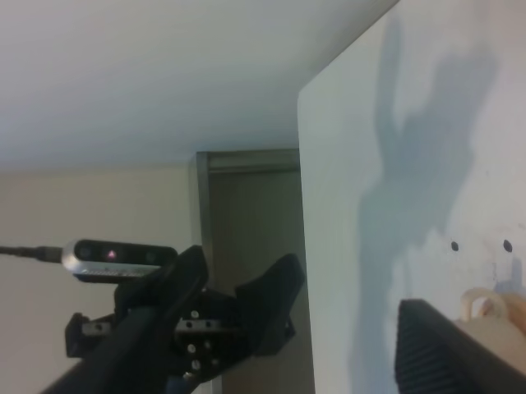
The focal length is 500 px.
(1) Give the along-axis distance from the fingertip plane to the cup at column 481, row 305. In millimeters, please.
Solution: The cup at column 481, row 305 is 147 mm ahead.
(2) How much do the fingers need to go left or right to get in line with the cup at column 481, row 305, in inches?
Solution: Probably 5.1 in to the right.
